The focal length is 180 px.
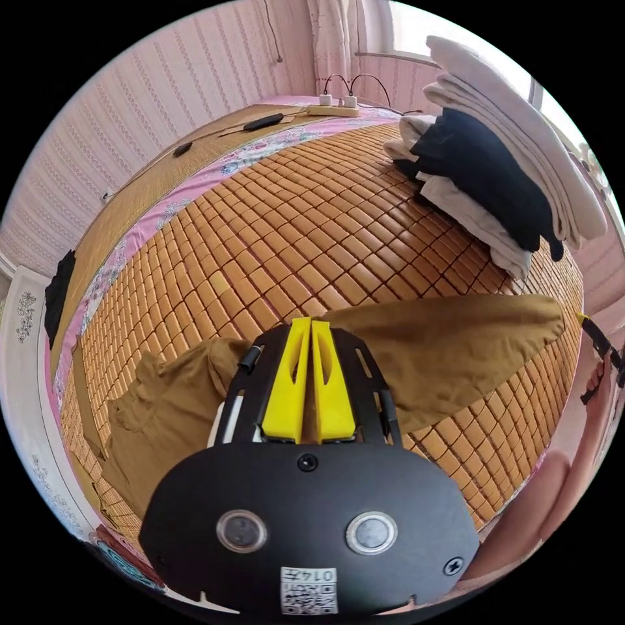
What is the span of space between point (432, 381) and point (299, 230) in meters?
0.297

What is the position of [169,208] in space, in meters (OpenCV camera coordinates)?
(-0.425, -0.322, 0.371)

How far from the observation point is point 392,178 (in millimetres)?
310

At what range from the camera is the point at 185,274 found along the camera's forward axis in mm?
280

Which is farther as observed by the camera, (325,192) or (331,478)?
(325,192)

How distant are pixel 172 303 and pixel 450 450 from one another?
49.0cm

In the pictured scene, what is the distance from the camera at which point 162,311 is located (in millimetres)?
264

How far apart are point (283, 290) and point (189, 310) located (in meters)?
0.165

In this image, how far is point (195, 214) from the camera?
1.094ft

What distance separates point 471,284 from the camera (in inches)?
9.07

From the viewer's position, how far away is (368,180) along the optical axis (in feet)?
1.018

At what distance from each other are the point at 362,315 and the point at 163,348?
0.322 m

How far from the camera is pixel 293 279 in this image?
256 millimetres

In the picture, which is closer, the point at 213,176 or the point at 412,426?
the point at 412,426

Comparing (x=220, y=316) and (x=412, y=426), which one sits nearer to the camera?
(x=412, y=426)

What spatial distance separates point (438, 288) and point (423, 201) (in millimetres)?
187

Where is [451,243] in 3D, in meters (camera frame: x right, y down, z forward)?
(0.240, -0.131, 0.253)

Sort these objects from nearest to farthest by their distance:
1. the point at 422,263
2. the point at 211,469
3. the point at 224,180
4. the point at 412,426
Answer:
the point at 211,469 < the point at 412,426 < the point at 422,263 < the point at 224,180

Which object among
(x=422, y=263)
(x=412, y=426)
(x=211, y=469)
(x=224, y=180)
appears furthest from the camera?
(x=224, y=180)

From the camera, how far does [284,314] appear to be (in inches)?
9.53

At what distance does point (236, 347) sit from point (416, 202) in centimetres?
40.7

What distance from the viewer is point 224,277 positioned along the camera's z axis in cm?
27.0

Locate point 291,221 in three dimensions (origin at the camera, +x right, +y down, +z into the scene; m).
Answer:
(-0.041, -0.169, 0.291)
